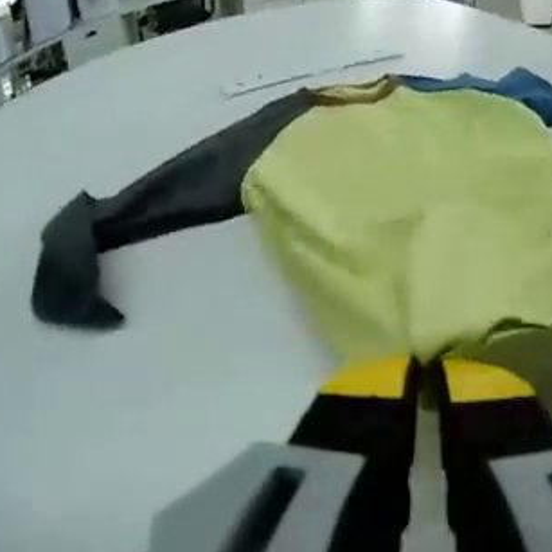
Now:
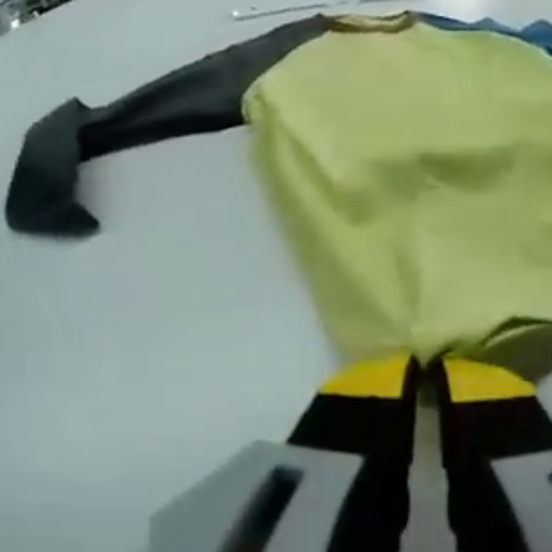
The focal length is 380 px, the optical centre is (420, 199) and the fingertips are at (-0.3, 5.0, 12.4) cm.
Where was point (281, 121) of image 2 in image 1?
[281, 206]
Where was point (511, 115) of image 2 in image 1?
[493, 173]
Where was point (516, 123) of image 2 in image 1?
[498, 179]
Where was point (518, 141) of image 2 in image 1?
[501, 193]
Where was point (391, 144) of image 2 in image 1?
[384, 210]
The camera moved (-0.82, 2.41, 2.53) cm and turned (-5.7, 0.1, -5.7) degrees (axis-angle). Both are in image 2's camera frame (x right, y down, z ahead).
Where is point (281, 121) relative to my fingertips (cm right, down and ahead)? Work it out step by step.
In image 1: (281, 206)
Lens distortion: too large to triangulate
Depth by eye ~ 24.9 cm
Right of the camera ~ -9.7 cm
Down from the camera ~ -5.4 cm
From the fingertips = (right, down, depth) - fingertips = (-9.7, -5.4, 24.9) - (-0.3, 5.0, 12.4) = (-9.4, -10.4, 12.5) cm
Between the fingers? no
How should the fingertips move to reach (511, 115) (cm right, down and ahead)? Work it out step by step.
In image 1: (493, 173)
Lens distortion: too large to triangulate
Depth by eye ~ 29.1 cm
Right of the camera ~ 7.2 cm
Down from the camera ~ -6.6 cm
From the fingertips = (right, down, depth) - fingertips = (7.2, -6.6, 29.1) - (-0.3, 5.0, 12.4) = (7.5, -11.6, 16.7) cm
Between the fingers? no
